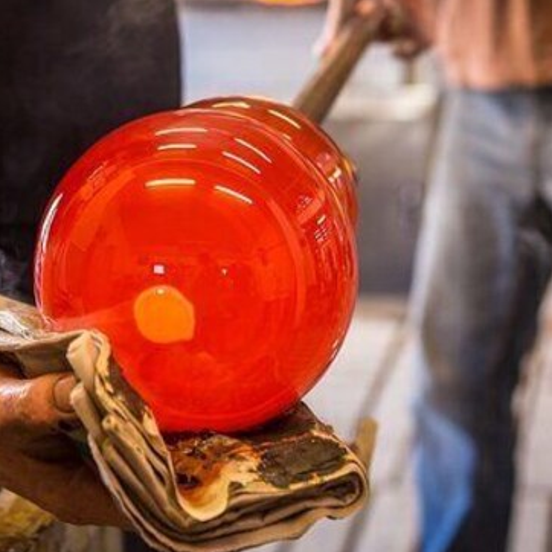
Say the depth of the molten glass.
[A] 4 feet
[B] 2 feet
[C] 1 foot
A
At what distance from the camera does the spot at pixel column 170, row 160 appear?
[A] 4 feet
[B] 2 feet
A
How far into the scene is the spot at pixel column 324, row 304, counting from the camera?
[A] 6 feet
[B] 4 feet
B
The spot at pixel column 145, row 471: more than 2 feet from the lens or not?
[A] No
[B] Yes
B
